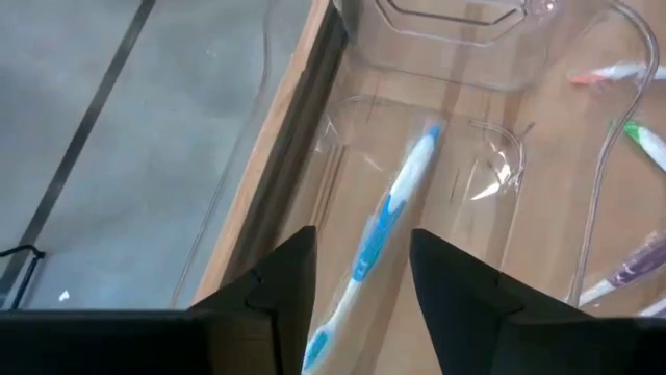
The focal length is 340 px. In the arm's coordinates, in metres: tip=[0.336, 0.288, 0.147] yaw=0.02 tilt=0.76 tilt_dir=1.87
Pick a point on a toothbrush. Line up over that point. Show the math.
Toothbrush: pixel (373, 241)
Going straight down, the gripper lands at: (399, 287)
Offset right in the picture ≈ -0.015 m
Offset up in the picture ≈ 0.032 m
Picture right, in the arm's axes = (cos(yaw), sin(yaw)) = (cos(0.02), sin(0.02)) = (1.000, 0.020)
Picture up, in the arm's axes = (-sin(yaw), cos(yaw)) = (-0.020, 1.000)
Move = offset right * picture right + offset up * picture up = -0.015 * (1.000, 0.020) + 0.032 * (-0.020, 1.000) = (-0.016, 0.032) m
Goal = tip + move = (0.336, 0.288) + (-0.016, 0.032) = (0.320, 0.320) m
Length of the move = sqrt((-0.016)^2 + 0.032^2) = 0.036 m
Lined up already (within 0.02 m)? 0.036 >= 0.02, so no
